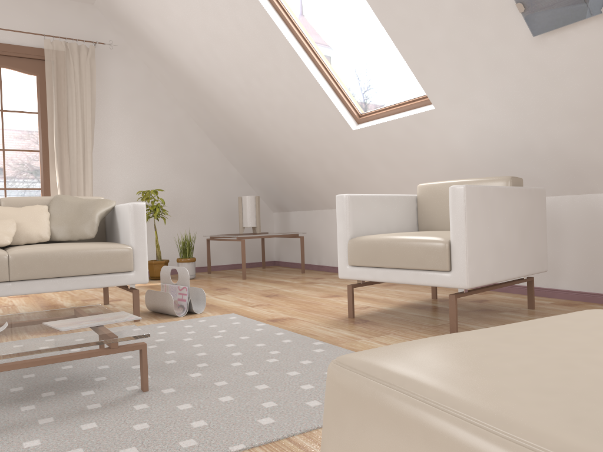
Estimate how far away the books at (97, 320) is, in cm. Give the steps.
Edges: (50, 327), (135, 315)
Actual span: about 29.4 cm
Span in the image = sqrt((135 - 50)^2 + (327 - 315)^2) = 86 px
Focal length: about 520 px
Depth = focal length * actual span / span in the image = 520 * 29.4 / 86 = 177.8 cm
